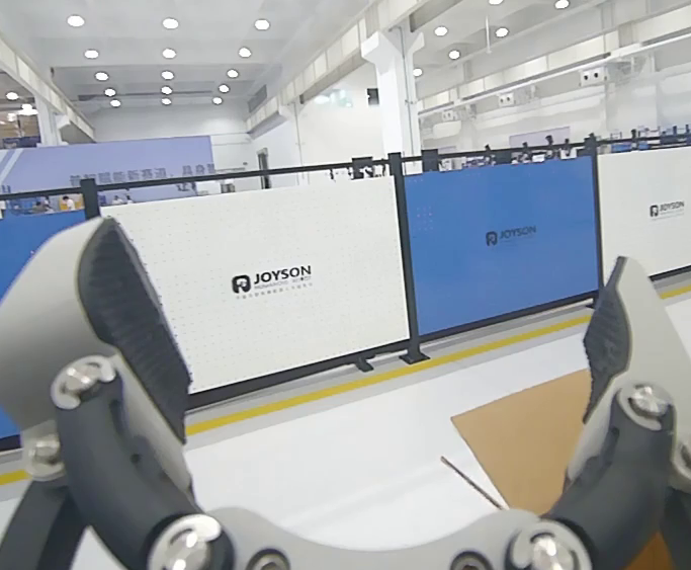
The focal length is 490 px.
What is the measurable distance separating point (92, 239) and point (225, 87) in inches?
335.29

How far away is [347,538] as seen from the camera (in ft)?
5.013

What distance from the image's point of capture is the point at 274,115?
306.42 inches

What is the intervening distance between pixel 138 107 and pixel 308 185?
6.172m

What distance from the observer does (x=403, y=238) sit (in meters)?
2.643

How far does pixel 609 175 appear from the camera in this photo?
9.864ft

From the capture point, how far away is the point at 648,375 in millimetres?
87

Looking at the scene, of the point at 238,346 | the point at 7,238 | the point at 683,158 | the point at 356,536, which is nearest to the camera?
the point at 356,536

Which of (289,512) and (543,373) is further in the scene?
(543,373)

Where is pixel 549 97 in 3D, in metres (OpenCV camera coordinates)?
(3.338, -3.046, 7.472)

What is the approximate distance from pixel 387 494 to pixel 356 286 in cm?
115.0

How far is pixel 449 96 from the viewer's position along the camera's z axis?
7.909m

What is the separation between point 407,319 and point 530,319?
92.2 cm

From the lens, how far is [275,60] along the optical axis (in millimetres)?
7916

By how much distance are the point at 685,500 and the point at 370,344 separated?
8.652 feet

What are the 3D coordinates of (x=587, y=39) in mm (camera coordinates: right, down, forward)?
(3790, -3829, 7009)

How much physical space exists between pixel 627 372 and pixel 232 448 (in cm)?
218.6

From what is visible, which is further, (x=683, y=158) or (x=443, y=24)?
(x=443, y=24)

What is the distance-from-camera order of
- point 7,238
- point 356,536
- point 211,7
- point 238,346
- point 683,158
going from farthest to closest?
1. point 211,7
2. point 683,158
3. point 238,346
4. point 7,238
5. point 356,536

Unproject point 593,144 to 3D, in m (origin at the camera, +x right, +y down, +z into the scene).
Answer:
(1.583, -0.892, 2.934)

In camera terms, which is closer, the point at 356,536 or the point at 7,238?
the point at 356,536

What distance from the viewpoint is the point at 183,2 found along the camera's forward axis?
6930 millimetres

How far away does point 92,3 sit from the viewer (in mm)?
6687
